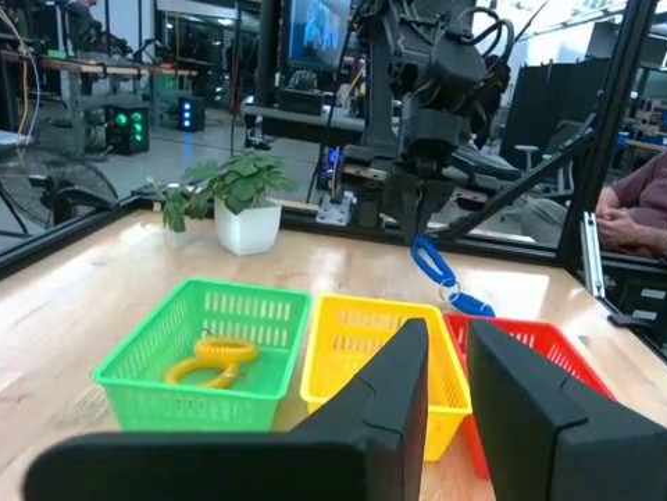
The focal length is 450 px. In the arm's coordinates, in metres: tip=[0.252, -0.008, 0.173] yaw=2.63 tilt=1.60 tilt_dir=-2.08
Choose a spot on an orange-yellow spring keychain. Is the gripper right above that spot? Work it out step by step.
Orange-yellow spring keychain: at (221, 352)
Going straight down, the gripper lands: below the picture
Offset right in the picture ≈ -0.132 m
Offset up in the picture ≈ 0.222 m
Picture right, in the arm's axes = (cos(yaw), sin(yaw)) = (cos(2.63), sin(2.63)) = (-0.872, 0.490)
Picture up, in the arm's axes = (-sin(yaw), cos(yaw)) = (-0.490, -0.872)
Move = offset right · picture right + offset up · picture up = -0.132 · (-0.872, 0.490) + 0.222 · (-0.490, -0.872) = (0.006, -0.258) m
Target = tip + move = (0.252, -0.008) + (0.006, -0.258) = (0.258, -0.266) m
Distance to move = √(0.006² + (-0.258)²) = 0.258 m
Lined up (within 0.02 m)? 0.258 ≥ 0.02, so no
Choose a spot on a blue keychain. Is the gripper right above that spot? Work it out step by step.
Blue keychain: at (474, 305)
Going straight down, the gripper lands: below the picture
Offset right in the picture ≈ 0.105 m
Offset up in the picture ≈ 0.402 m
Picture right, in the arm's axes = (cos(yaw), sin(yaw)) = (cos(2.63), sin(2.63)) = (-0.872, 0.490)
Picture up, in the arm's axes = (-sin(yaw), cos(yaw)) = (-0.490, -0.872)
Move = offset right · picture right + offset up · picture up = 0.105 · (-0.872, 0.490) + 0.402 · (-0.490, -0.872) = (-0.289, -0.299) m
Target = tip + move = (0.252, -0.008) + (-0.289, -0.299) = (-0.037, -0.307) m
Distance to move = √((-0.289)² + (-0.299)²) = 0.416 m
Lined up (within 0.02 m)? 0.416 ≥ 0.02, so no
